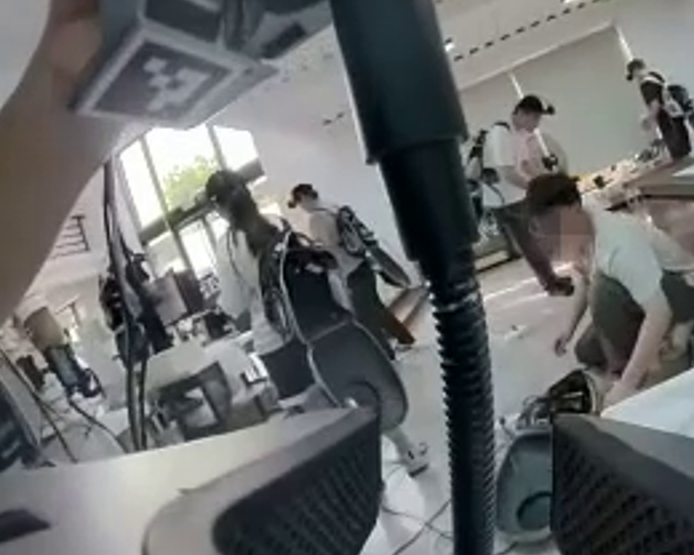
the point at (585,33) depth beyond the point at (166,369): 1.41 m
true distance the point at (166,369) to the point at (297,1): 2.66 m
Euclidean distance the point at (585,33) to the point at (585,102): 0.94 m
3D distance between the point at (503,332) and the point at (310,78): 3.28 m
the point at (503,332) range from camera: 2.94 m
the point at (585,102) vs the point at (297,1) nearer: The point at (297,1)
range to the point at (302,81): 4.17 m
